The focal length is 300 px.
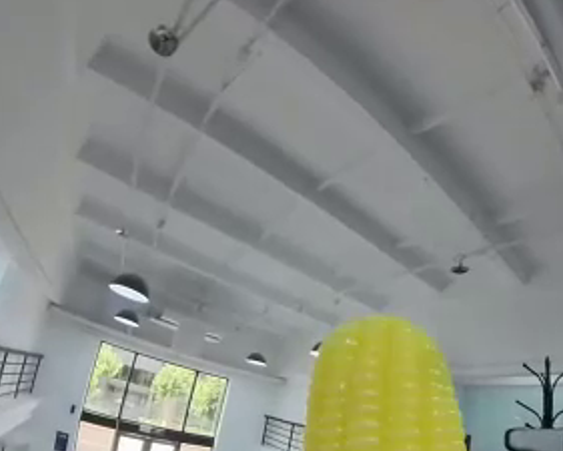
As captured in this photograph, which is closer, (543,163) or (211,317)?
(543,163)

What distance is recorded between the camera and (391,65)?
222.8 centimetres

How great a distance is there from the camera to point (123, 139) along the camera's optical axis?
3.956 meters

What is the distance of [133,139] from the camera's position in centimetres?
391.9

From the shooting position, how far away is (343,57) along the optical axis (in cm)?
233.1

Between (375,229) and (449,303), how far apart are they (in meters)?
2.000

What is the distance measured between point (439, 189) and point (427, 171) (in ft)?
0.783

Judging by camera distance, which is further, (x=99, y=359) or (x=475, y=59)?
(x=99, y=359)

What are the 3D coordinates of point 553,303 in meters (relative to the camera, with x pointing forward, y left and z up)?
(2.923, -3.611, -0.849)

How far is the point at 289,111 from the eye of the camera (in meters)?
3.011

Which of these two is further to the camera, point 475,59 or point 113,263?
point 113,263

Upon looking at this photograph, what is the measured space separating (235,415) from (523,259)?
24.032 ft

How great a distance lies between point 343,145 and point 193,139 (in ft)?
5.510

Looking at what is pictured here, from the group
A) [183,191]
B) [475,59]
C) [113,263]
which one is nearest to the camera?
[475,59]

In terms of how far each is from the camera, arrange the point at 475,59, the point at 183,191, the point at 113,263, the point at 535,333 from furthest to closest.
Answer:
the point at 113,263 → the point at 183,191 → the point at 535,333 → the point at 475,59

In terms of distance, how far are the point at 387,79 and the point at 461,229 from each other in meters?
2.096

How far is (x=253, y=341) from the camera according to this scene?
7.338 meters

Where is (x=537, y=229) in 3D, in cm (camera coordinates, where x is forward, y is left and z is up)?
(269.2, -282.0, 13.6)

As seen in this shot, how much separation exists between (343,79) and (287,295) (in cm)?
461.9

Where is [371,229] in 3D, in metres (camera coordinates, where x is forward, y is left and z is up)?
(3.969, -1.170, -0.023)

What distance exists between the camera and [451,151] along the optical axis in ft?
8.394

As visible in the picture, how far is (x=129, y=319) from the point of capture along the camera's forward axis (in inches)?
228.98

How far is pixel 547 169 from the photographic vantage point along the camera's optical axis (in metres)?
2.151
